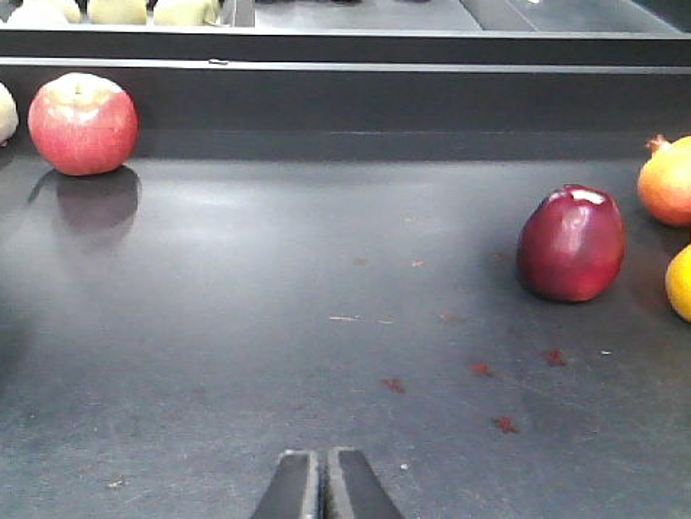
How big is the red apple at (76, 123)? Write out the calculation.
Real size ≈ 10.1 cm
Endpoints: (28, 123), (138, 123)
Size in pixels = 138 − 28 = 110 px
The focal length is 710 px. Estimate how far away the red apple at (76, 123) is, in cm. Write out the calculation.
Depth = focal length × real size ÷ size in pixels = 710 × 10.1 ÷ 110 = 65.2 cm
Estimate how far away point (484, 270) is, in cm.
60.3
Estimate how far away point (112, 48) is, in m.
0.869
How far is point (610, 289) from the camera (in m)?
0.584
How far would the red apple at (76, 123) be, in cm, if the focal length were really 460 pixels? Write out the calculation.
Depth = focal length × real size ÷ size in pixels = 460 × 10.1 ÷ 110 = 42.2 cm
